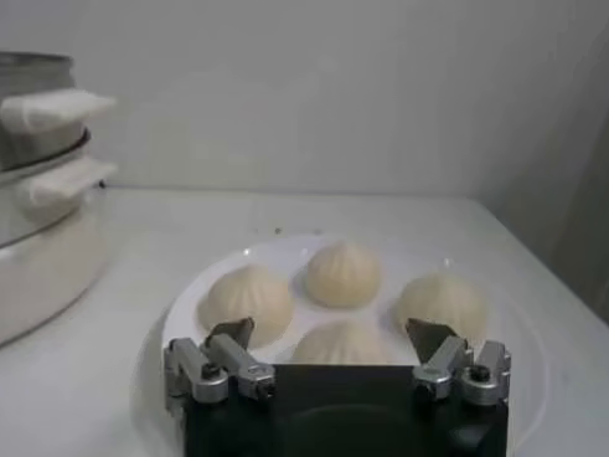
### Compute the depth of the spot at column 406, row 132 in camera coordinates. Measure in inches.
approximately 24.8 in

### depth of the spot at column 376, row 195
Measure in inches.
approximately 26.5 in

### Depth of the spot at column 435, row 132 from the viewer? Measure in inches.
approximately 24.8 in

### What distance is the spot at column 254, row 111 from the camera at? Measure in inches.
approximately 24.5 in

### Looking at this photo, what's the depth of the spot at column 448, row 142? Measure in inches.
approximately 25.0 in

